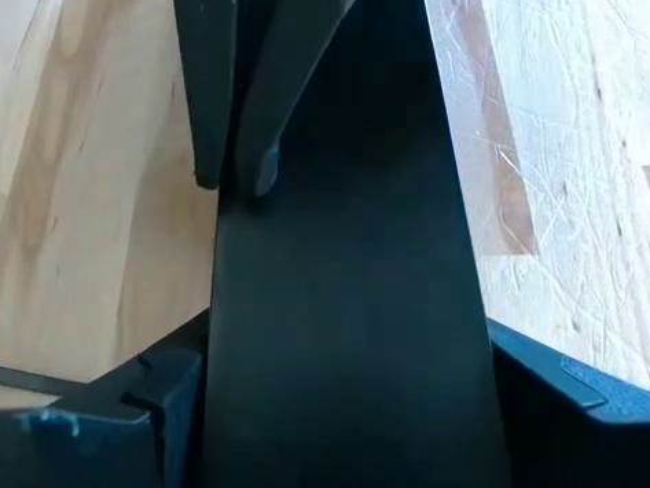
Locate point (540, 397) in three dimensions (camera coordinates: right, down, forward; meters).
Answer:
(0.032, 0.023, 0.068)

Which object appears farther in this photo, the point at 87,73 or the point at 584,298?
the point at 87,73

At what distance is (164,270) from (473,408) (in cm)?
10.1

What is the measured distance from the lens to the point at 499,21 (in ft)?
0.63

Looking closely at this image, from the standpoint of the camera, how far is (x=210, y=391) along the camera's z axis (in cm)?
7.2

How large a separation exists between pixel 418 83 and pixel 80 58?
5.52 inches

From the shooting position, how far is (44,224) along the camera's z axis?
142mm

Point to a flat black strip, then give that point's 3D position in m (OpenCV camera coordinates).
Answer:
[340, 271], at (0.003, 0.005, 0.083)

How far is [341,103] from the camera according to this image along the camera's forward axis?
0.10m

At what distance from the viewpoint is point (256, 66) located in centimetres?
8.5

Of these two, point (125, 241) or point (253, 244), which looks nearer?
point (253, 244)

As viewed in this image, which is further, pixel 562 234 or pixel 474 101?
pixel 474 101

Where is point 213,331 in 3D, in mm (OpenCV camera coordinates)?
(-20, 15, 77)

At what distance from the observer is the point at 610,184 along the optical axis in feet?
0.53

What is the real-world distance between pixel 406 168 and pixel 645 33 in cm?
16.7

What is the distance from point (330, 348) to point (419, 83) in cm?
7.0

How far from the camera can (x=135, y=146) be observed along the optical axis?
156mm

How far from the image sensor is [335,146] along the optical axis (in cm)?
9.8
